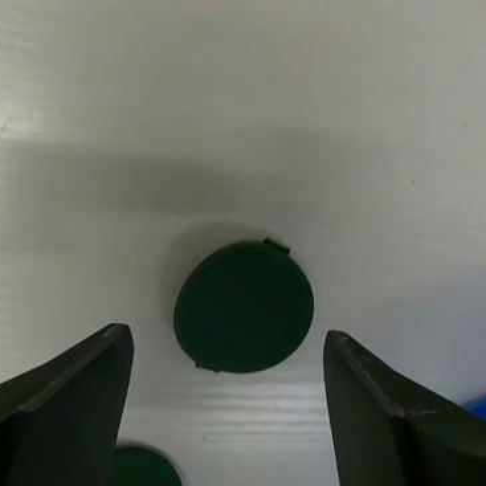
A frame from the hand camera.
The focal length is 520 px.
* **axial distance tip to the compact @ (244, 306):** 1.2in
